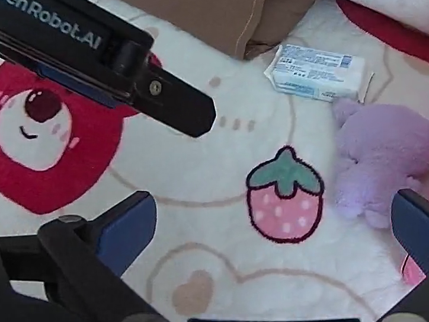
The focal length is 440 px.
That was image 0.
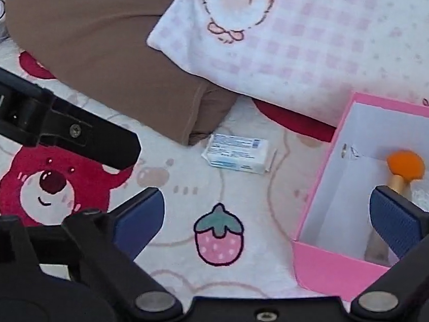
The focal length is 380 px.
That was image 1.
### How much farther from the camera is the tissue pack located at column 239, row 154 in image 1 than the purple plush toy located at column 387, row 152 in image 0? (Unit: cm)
17.3 centimeters

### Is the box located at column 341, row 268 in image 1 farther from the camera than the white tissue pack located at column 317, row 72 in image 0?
nope

